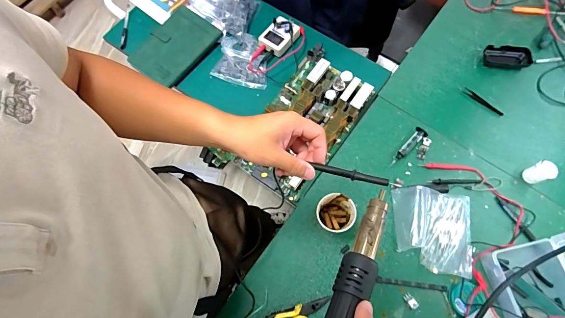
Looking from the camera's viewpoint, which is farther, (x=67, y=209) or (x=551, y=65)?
(x=551, y=65)

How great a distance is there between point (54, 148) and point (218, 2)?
2.542 feet

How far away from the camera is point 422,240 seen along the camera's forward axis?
2.128 feet

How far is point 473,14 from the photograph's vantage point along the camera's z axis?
866 millimetres

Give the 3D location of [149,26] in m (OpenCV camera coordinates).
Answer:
(-0.360, -0.359, 0.872)

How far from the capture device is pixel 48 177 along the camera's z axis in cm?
22.4

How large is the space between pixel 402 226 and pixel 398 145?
0.18m

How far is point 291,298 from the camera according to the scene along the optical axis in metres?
0.64

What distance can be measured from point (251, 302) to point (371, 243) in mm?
407

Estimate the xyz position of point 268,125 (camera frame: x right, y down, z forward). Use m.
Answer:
(-0.018, -0.041, 0.395)

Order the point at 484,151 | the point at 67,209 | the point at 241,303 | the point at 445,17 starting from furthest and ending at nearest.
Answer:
the point at 445,17 > the point at 484,151 > the point at 241,303 > the point at 67,209

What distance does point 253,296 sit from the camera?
638mm

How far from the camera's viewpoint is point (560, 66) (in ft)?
2.59

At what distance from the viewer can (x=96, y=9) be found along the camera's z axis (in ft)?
6.26

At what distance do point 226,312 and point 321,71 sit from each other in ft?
1.89

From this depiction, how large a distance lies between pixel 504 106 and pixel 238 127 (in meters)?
0.69

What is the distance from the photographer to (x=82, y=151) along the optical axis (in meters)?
0.25

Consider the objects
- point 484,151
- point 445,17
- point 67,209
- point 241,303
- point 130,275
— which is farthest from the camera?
point 445,17

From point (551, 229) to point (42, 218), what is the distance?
0.85 metres

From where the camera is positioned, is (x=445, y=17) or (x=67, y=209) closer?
(x=67, y=209)

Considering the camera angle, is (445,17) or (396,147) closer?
(396,147)

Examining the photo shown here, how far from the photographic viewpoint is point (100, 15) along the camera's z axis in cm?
193.1

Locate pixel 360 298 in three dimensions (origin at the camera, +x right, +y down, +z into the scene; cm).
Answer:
(7.2, 12.8, 29.6)
